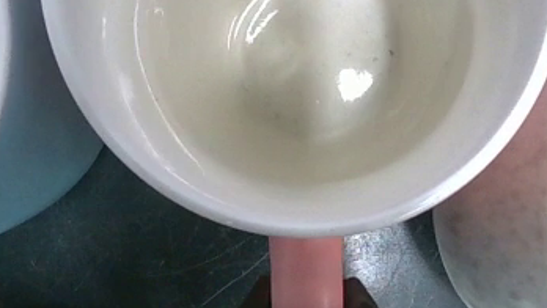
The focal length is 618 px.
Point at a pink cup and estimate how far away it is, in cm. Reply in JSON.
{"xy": [304, 24], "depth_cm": 15.4}
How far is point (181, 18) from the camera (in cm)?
13.2
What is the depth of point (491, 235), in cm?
13.6
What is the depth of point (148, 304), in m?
0.20
